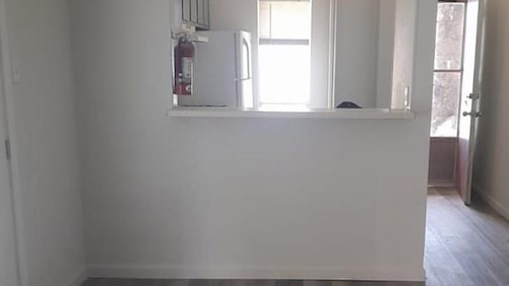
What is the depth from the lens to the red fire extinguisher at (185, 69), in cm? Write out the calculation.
Edge pixels: (184, 36), (184, 96)
Physical size across the view ≈ 39.6 cm
Apparent size = 96 - 36 = 60 px
Focal length ≈ 570 px
Distance = focal length × physical size / apparent size = 570 × 39.6 / 60 = 376.2 cm
